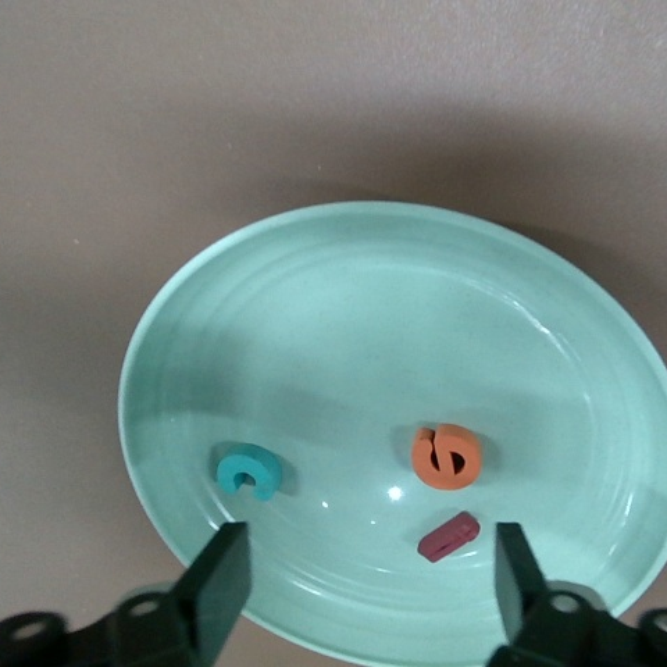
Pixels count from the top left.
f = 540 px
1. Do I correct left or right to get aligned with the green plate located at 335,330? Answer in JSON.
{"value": "left"}
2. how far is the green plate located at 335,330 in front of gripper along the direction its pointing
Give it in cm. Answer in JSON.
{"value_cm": 3.1}
